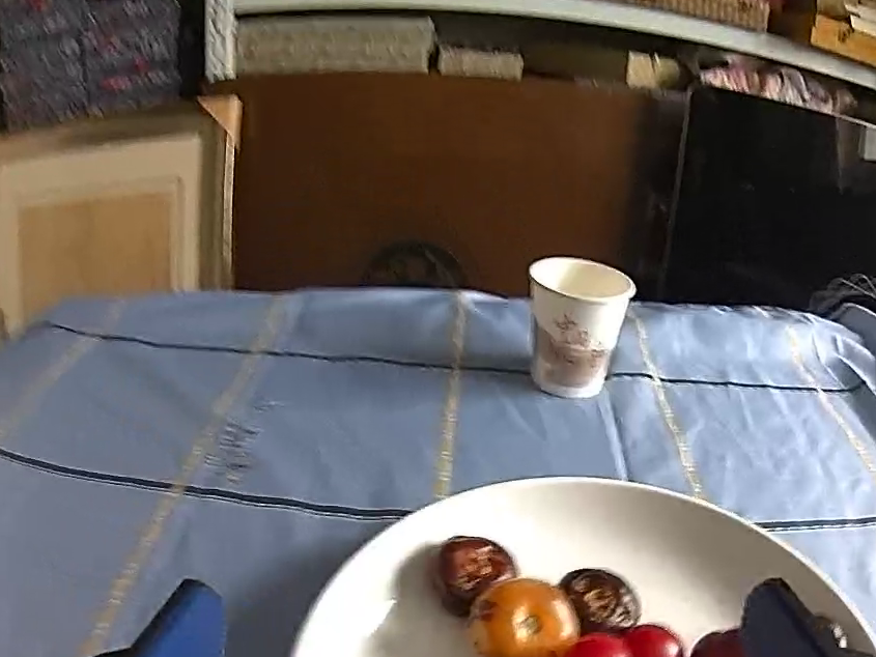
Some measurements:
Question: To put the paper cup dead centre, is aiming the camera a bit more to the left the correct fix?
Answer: no

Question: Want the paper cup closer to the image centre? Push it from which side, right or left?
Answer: right

